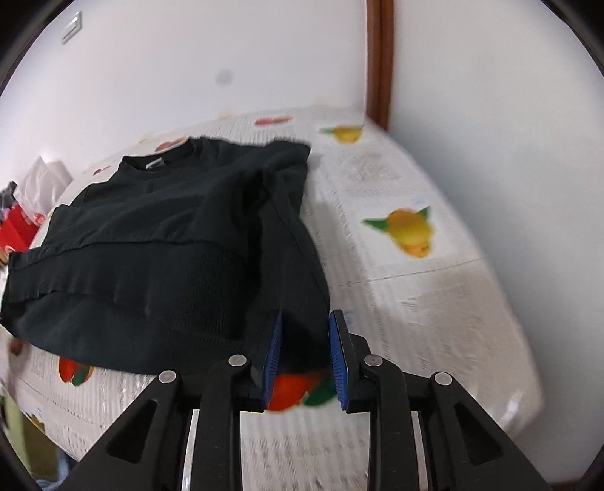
**Question:** What's the distance from my viewpoint to the spot at pixel x=407, y=149? Reply in plain English.
**Answer:** The camera is separated from the spot at pixel x=407, y=149 by 47.1 centimeters.

**Question:** Need depth of the spot at pixel x=418, y=120 from the camera. Reply in plain English.
**Answer:** Relative to the camera, the spot at pixel x=418, y=120 sits at a depth of 39.5 centimeters.

**Question:** In this picture, how far from the camera is the spot at pixel x=349, y=300? Reply in plain English.
**Answer:** Looking through the camera, the spot at pixel x=349, y=300 is about 18.9 centimeters away.

**Question:** Could you work out the distance between the spot at pixel x=323, y=146 and the spot at pixel x=170, y=109? Reply in plain English.
**Answer:** The 3D distance between the spot at pixel x=323, y=146 and the spot at pixel x=170, y=109 comes to 45.0 centimeters.

**Question:** With the spot at pixel x=358, y=310 as zero, what's the depth of the spot at pixel x=170, y=109? Reply in plain English.
**Answer:** The depth offset of the spot at pixel x=170, y=109 relative to the spot at pixel x=358, y=310 is 27.0 centimeters.

**Question:** closest to cam between the spot at pixel x=323, y=146 and the spot at pixel x=435, y=370? Reply in plain English.
**Answer:** Between the spot at pixel x=435, y=370 and the spot at pixel x=323, y=146, the nearer to the camera turns out to be the spot at pixel x=435, y=370.

